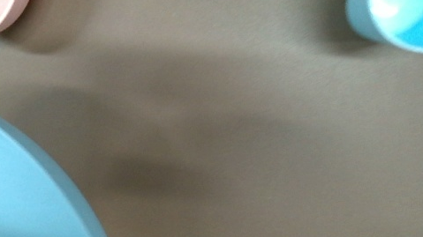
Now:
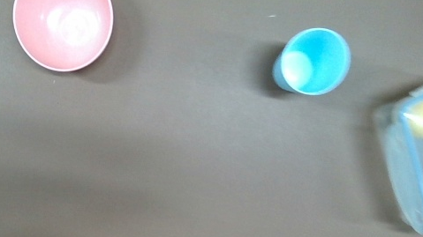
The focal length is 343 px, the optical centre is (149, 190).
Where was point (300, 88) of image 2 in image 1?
[400, 34]
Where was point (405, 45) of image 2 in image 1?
out of view
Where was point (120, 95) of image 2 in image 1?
[76, 70]
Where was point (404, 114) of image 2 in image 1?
out of view
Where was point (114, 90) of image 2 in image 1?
[65, 62]
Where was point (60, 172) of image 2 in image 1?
hidden
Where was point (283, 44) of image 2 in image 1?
out of view
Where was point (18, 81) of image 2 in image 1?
out of view
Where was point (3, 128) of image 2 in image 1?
out of view
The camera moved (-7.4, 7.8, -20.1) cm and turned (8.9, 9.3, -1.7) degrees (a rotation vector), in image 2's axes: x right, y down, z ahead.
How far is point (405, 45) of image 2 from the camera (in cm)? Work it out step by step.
Same point in image 1: out of view, so can't triangulate
Depth ≈ 47.0 cm
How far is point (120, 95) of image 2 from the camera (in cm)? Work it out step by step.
Same point in image 1: (76, 70)
Lens distortion: small
Corrected for the turn = (76, 70) rotated by (-8.9, -9.3, 1.7) degrees = (22, 120)
Shift in x = 22 − 120 = -98 px
Pixels from centre = 22 − 149 = -127 px
Depth = (focal length × move right − pixels from centre × move ahead) / shift = (343 × (-7.4) − (-127) × (-20.1)) / (-98) = (-2538.2 − 2552.7) / (-98) = -5090.9 / (-98) = 51.9 cm
